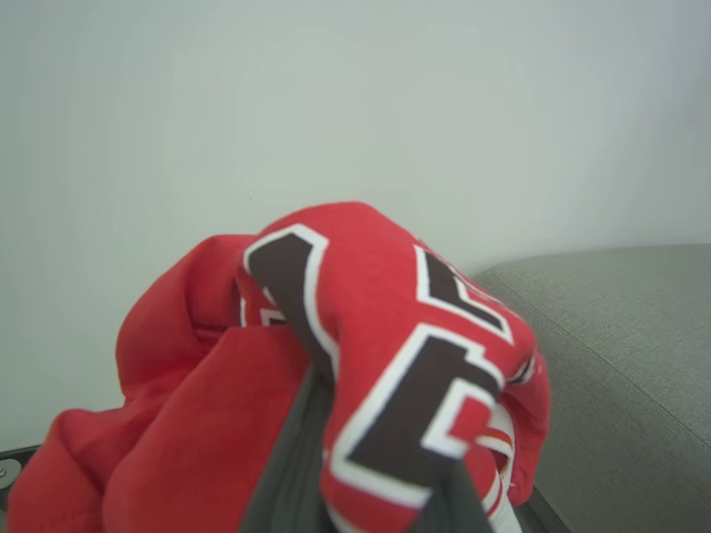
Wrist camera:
[INFO] nearest to cam (the spot at (584, 184)|the spot at (270, 187)): The spot at (270, 187)
[INFO] the spot at (566, 507) depth from viewpoint: 47cm
[INFO] which farther the spot at (699, 277) vs the spot at (361, 178): The spot at (699, 277)
[INFO] sensor-to-spot at (16, 143) distance: 32cm
[INFO] the spot at (667, 467) z distance from camera: 37cm
[INFO] the spot at (270, 187) / the spot at (584, 184) distance: 62cm
[INFO] Euclidean the spot at (667, 467)–the spot at (16, 143): 73cm
